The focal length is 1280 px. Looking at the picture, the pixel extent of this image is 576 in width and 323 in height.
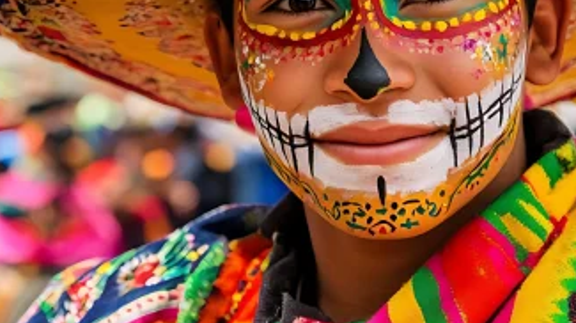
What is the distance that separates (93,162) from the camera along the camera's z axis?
957 centimetres

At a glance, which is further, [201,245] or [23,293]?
[23,293]

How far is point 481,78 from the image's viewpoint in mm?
1775

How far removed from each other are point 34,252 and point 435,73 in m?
5.89

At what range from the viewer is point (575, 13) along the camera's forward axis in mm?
2286

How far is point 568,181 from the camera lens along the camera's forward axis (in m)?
1.82

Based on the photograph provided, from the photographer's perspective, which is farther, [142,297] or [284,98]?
[142,297]

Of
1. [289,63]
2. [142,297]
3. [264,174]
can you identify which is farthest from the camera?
[264,174]

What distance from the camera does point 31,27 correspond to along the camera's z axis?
2254 millimetres

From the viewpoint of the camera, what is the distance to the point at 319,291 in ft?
6.89

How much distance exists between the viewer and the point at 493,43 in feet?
5.89

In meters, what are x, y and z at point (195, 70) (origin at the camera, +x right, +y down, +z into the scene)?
(-0.18, -0.18, 2.54)

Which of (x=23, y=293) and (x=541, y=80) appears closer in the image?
(x=541, y=80)

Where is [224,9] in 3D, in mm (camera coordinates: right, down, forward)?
(-103, -244, 2056)

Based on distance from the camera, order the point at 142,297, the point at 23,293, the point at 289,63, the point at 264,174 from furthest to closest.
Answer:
the point at 264,174 > the point at 23,293 > the point at 142,297 > the point at 289,63

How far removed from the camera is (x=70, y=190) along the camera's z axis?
7728 millimetres

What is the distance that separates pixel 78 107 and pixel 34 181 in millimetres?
6076

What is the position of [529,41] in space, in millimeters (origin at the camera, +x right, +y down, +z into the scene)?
(370, -184, 1972)

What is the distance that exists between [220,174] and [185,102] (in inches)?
260

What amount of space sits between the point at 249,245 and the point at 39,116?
26.0 ft

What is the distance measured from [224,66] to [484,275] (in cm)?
63

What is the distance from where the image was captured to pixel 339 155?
177 cm

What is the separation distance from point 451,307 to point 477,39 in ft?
1.21
